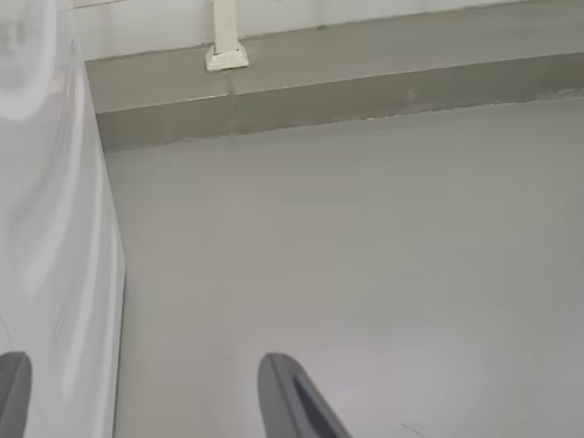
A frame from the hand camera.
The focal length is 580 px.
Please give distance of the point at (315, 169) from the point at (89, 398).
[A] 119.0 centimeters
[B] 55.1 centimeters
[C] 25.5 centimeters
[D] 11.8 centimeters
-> B
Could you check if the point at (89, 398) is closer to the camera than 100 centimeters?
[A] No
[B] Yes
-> B
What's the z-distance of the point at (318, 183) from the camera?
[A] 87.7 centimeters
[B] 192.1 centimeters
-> A
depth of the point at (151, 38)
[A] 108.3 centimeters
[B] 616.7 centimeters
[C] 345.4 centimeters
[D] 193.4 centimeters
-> A
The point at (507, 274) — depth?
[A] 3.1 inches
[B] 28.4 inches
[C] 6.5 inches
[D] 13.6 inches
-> B
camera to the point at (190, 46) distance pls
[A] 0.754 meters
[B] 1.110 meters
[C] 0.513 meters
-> B
